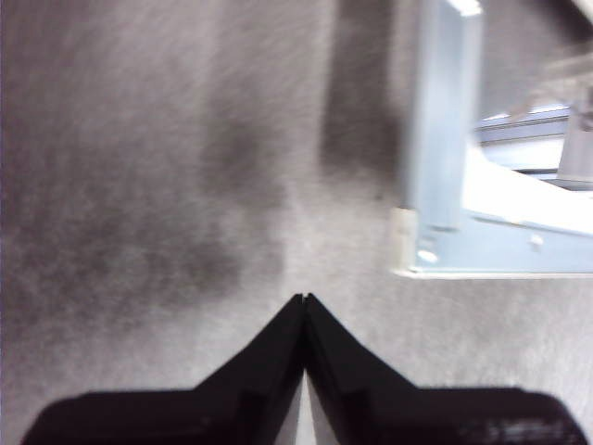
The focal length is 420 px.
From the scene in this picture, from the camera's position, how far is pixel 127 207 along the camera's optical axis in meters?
0.11

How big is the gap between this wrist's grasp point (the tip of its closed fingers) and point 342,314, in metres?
0.05

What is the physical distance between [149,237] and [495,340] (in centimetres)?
23.1

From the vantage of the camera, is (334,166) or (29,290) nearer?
(29,290)

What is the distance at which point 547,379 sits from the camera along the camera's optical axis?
1.091 feet

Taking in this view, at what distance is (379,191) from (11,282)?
131 millimetres

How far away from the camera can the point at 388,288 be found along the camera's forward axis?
0.624 ft

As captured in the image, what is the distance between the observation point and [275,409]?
0.265ft

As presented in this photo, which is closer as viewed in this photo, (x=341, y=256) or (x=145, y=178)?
(x=145, y=178)

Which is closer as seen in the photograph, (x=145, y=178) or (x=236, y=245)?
(x=145, y=178)

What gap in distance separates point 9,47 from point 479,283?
0.24 m

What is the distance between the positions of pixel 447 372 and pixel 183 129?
0.634 ft

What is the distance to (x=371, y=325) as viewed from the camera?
18.5 centimetres

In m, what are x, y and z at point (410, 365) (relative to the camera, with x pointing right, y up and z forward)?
(0.053, -0.070, 0.208)

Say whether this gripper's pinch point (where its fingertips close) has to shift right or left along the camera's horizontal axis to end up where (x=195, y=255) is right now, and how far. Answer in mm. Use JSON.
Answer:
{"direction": "left", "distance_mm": 34}

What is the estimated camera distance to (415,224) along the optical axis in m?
0.12

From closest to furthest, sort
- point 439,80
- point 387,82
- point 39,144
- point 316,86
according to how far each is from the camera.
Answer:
point 39,144 → point 439,80 → point 316,86 → point 387,82

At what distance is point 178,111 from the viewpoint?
12.0cm

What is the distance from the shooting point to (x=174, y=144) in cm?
12.1

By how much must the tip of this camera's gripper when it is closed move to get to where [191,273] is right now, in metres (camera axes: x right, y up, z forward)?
(-0.035, 0.015, 0.004)

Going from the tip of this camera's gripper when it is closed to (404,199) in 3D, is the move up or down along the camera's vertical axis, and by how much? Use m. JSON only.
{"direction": "up", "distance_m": 0.036}

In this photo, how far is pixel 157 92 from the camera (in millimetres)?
116

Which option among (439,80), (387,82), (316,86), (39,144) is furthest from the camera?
(387,82)

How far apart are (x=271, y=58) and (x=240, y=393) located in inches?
4.36

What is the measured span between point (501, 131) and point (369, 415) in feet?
0.74

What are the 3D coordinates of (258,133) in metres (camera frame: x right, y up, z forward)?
(-0.015, 0.030, 0.138)

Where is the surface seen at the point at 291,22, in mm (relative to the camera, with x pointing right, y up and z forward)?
(-4, 68, 142)
